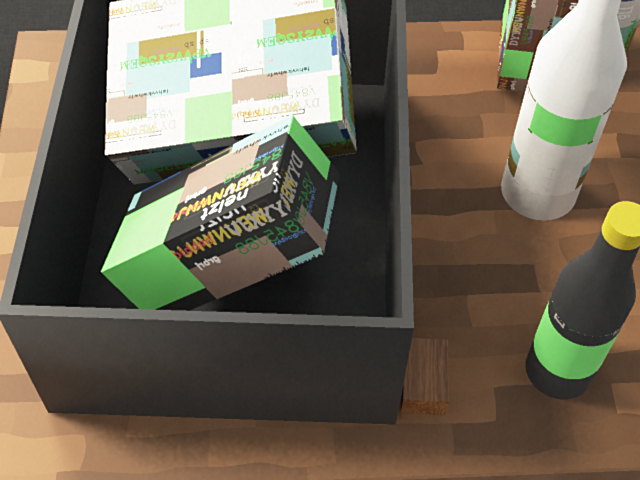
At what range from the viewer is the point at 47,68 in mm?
1076

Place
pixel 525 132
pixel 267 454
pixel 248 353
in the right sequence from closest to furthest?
1. pixel 248 353
2. pixel 267 454
3. pixel 525 132

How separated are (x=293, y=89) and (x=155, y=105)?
0.12 m

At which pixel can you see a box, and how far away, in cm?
[222,78], 82.8 cm

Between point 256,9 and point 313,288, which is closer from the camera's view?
point 256,9

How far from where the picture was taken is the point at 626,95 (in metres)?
1.06

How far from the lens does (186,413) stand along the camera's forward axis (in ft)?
2.76

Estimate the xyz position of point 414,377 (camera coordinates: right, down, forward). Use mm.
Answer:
(81, 118, 841)

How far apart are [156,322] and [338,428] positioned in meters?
0.21

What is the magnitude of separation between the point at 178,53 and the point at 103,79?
6.40 inches

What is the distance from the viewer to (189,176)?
81.2 cm

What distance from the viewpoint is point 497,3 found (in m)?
2.14

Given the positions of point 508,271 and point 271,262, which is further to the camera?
point 508,271

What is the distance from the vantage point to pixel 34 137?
1021mm

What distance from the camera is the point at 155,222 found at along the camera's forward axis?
78.7 cm

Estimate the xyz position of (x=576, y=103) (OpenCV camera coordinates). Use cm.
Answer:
(21.6, -11.5, 83.0)

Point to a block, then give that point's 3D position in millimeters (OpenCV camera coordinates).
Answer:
[426, 378], at (91, 118, 841)

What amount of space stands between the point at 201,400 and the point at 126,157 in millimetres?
214

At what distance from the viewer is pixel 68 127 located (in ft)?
2.80
